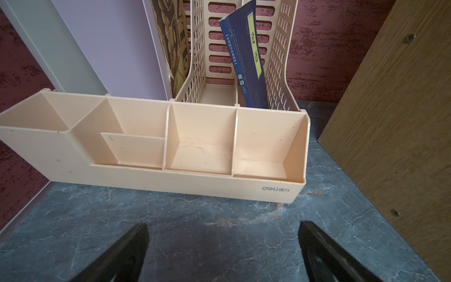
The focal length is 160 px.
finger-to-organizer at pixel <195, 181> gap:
3.7 in.
